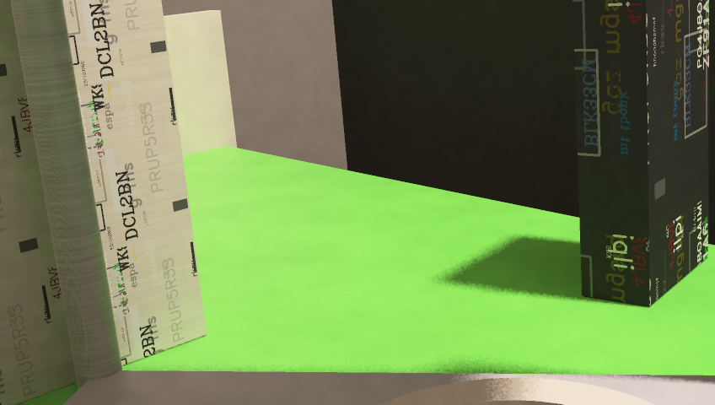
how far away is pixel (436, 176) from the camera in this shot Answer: 1.059 meters
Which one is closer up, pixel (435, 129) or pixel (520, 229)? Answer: pixel (520, 229)
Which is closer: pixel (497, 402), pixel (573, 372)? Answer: pixel (497, 402)
